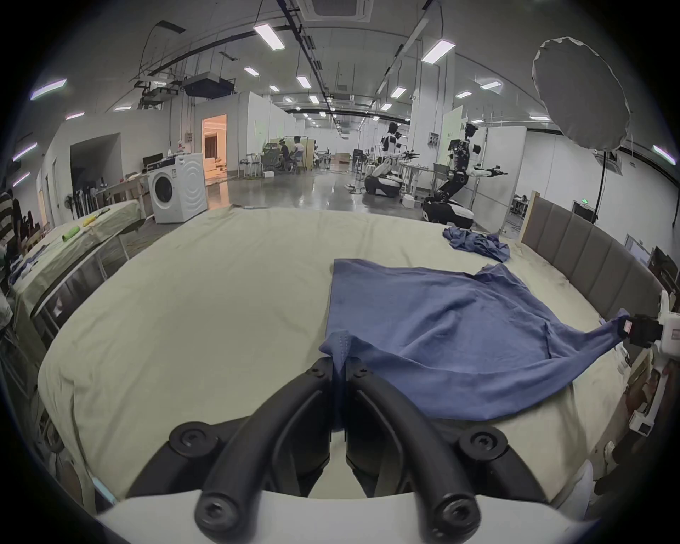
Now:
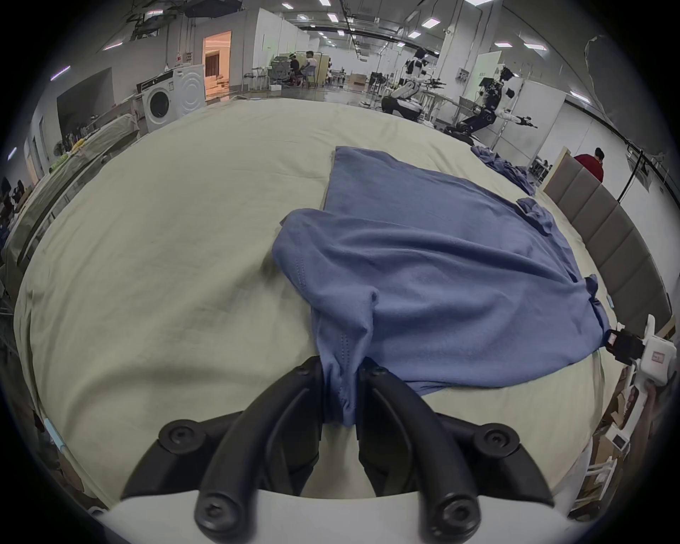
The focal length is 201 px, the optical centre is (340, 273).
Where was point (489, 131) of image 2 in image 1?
[465, 190]
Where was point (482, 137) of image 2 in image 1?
[460, 199]
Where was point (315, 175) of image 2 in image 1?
[298, 327]
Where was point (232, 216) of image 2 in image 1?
[245, 369]
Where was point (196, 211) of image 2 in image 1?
[219, 362]
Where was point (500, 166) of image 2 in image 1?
[471, 245]
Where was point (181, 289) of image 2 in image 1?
[222, 420]
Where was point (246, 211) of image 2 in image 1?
[253, 366]
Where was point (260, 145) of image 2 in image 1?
[256, 290]
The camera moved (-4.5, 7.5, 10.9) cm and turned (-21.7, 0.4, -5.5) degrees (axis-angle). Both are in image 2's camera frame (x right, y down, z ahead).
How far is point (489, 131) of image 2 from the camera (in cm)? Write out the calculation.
Same point in image 1: (465, 190)
Lens distortion: too large to triangulate
Depth by eye ≈ 227.1 cm
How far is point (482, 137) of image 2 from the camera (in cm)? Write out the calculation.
Same point in image 1: (460, 199)
Lens distortion: too large to triangulate
Depth by eye ≈ 250.3 cm
